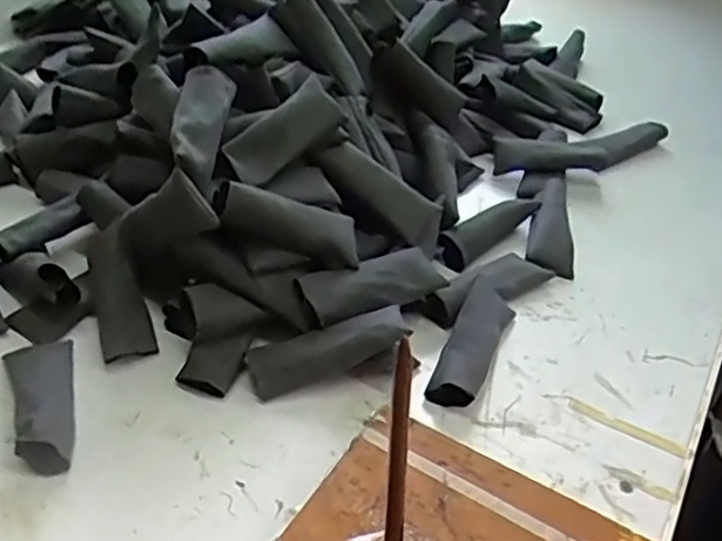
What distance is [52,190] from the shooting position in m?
0.617

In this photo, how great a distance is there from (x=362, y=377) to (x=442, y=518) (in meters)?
0.116

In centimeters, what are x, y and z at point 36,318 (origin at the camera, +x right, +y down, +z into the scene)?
(-23.1, 3.4, 50.5)

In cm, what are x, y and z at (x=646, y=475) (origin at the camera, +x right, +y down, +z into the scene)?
(17.6, 12.7, 43.5)

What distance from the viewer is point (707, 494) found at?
0.810 meters

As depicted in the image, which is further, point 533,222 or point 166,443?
point 533,222

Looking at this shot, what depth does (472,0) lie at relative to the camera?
83.6 centimetres

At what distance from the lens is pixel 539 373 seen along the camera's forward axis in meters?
0.495

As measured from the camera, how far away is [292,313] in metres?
0.483

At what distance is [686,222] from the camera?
696 millimetres

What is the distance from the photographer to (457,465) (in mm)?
420

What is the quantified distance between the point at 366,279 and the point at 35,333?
235 mm

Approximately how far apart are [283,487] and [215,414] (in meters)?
0.073

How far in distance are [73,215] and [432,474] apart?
1.105 feet

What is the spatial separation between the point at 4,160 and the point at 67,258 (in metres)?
0.134

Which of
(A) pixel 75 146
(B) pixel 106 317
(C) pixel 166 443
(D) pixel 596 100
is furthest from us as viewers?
(D) pixel 596 100

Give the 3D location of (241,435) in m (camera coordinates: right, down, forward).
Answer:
(-0.075, 0.104, 0.445)

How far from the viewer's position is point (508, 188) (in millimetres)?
677

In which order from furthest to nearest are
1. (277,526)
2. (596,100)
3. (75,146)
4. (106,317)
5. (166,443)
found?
(596,100), (75,146), (106,317), (166,443), (277,526)

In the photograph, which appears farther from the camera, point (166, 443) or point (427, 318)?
point (427, 318)

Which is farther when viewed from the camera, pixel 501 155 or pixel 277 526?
pixel 501 155

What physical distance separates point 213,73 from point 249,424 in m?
0.248

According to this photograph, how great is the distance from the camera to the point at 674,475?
0.435 m
